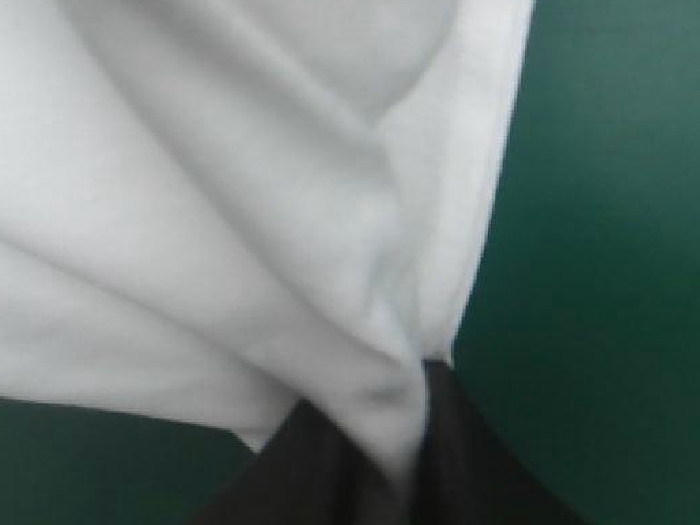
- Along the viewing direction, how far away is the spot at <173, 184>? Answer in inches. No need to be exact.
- Approx. 4 inches.
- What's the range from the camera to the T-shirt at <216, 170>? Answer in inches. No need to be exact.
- Approx. 4 inches.
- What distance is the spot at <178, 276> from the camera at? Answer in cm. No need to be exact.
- Approx. 11 centimeters.
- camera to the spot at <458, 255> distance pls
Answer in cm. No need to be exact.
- Approx. 11 centimeters.
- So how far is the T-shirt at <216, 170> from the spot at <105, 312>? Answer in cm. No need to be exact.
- Approx. 3 centimeters.
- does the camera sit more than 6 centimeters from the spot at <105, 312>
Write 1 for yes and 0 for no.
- 1
